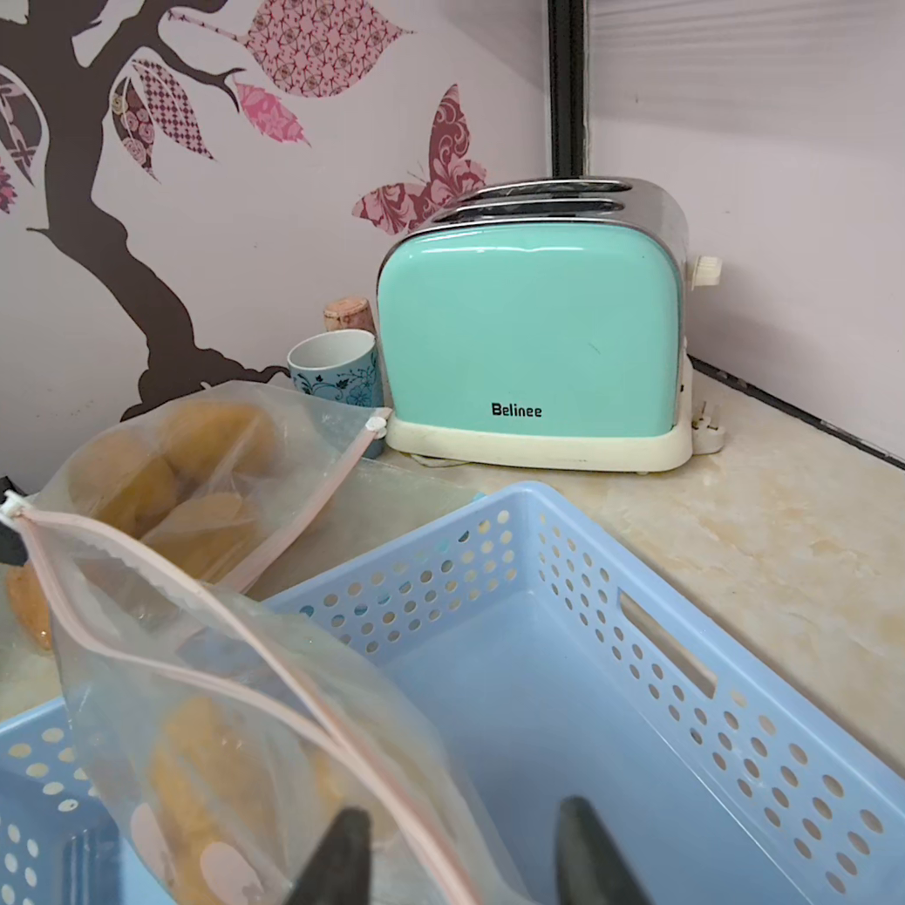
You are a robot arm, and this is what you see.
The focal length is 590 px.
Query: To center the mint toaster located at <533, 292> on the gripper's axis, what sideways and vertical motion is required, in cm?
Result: Slide 4.8 cm right and 2.4 cm up.
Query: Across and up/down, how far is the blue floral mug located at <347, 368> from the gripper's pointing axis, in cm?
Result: It's 10.3 cm left and 4.0 cm down.
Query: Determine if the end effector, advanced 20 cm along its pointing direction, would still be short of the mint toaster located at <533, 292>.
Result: Yep.
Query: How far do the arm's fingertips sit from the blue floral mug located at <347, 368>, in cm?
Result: 44.7 cm from the fingertips.
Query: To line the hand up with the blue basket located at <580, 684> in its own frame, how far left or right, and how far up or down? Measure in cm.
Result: Shift 6.7 cm right and 15.8 cm down.
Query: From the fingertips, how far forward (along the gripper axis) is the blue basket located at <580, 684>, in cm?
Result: Approximately 20.5 cm.
